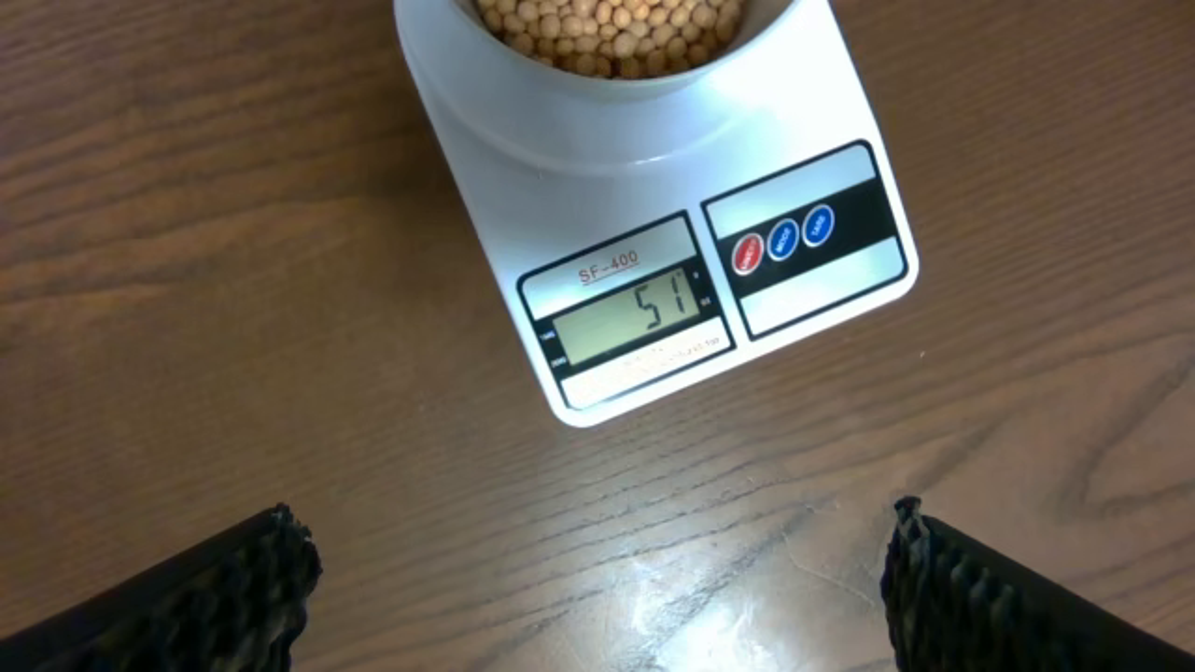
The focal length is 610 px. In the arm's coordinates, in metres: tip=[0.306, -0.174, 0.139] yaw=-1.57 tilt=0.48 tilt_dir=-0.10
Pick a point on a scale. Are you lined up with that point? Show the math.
Scale: at (686, 211)
Where the gripper would land: (579, 430)
Gap right in the image: about 0.037 m
Gap up in the image: about 0.083 m
Image right, in the arm's axes = (cos(yaw), sin(yaw)) = (cos(-1.57), sin(-1.57)) = (0.001, -1.000)
Image up, in the arm's axes = (-sin(yaw), cos(yaw)) = (1.000, 0.001)
Move = gap right * image right + gap up * image up = 0.037 * (0.001, -1.000) + 0.083 * (1.000, 0.001) = (0.083, -0.037) m
Target = tip + move = (0.306, -0.174) + (0.083, -0.037) = (0.389, -0.211) m
Distance to move = sqrt(0.083^2 + (-0.037)^2) = 0.091 m
Lined up (within 0.02 m)? 0.091 >= 0.02, so no
